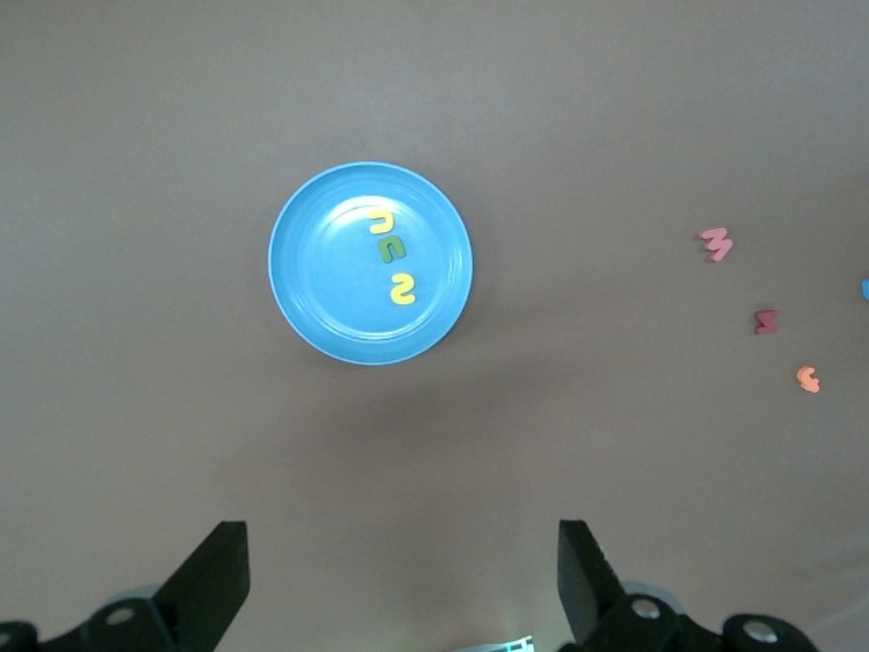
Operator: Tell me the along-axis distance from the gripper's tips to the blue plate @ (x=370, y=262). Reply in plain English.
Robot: That'd be 37.3 cm.
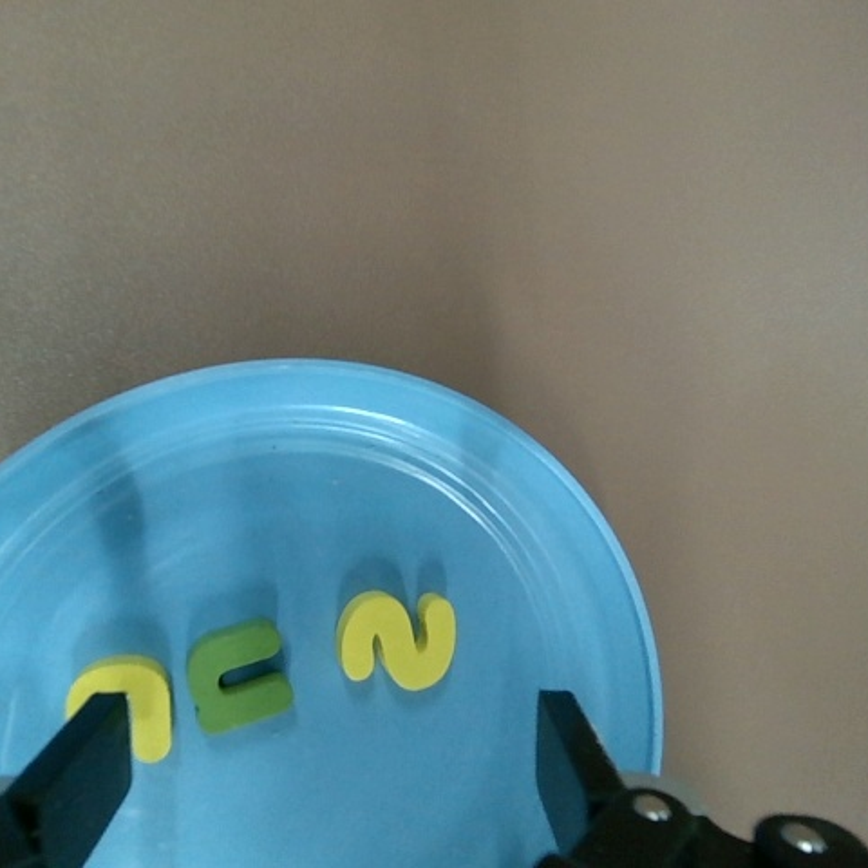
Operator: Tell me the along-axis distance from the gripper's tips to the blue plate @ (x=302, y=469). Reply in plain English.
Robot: That'd be 1.8 cm.
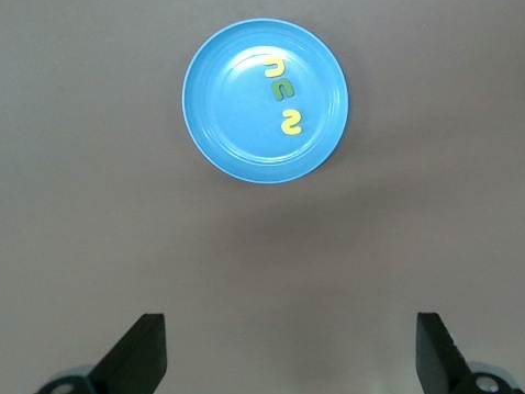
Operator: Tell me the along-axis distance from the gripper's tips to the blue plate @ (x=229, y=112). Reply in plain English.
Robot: That'd be 37.1 cm.
